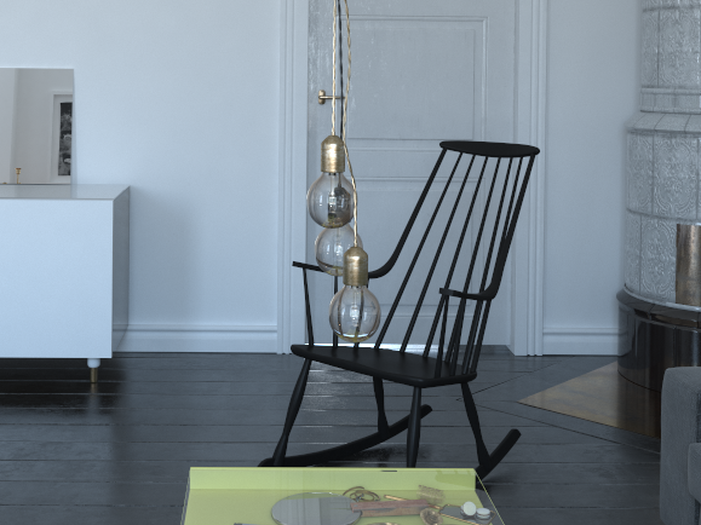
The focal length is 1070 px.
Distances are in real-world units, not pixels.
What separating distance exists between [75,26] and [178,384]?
1.59 meters

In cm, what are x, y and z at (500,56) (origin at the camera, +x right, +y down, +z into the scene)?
(67, -91, 472)

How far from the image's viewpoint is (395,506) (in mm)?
10218

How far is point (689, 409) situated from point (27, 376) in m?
2.64

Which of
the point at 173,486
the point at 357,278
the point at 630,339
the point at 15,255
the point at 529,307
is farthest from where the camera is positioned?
the point at 529,307

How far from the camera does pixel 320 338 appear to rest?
4878 millimetres

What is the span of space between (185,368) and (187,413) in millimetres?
580

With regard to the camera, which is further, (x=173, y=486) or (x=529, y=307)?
(x=529, y=307)

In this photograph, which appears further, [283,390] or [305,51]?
[305,51]

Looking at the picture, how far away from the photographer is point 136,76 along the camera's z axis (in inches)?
179

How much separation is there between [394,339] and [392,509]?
562cm

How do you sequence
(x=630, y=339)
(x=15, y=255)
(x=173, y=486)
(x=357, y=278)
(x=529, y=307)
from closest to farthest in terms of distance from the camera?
(x=357, y=278) < (x=173, y=486) < (x=15, y=255) < (x=630, y=339) < (x=529, y=307)

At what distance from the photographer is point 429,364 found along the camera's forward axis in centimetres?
338

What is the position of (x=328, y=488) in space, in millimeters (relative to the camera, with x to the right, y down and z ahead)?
(-207, 1961, 9891)

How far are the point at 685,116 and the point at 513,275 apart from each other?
1.07m

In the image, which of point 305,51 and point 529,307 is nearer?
point 305,51

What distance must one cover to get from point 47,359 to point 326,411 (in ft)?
4.33

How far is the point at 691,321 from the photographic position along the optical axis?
425 centimetres

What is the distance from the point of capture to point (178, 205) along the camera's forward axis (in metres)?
4.66

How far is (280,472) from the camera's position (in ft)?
31.5

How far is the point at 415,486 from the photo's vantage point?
1031cm

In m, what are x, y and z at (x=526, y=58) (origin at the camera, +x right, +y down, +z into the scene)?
(0.77, -0.89, 4.65)

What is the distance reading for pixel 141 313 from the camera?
4.73 meters
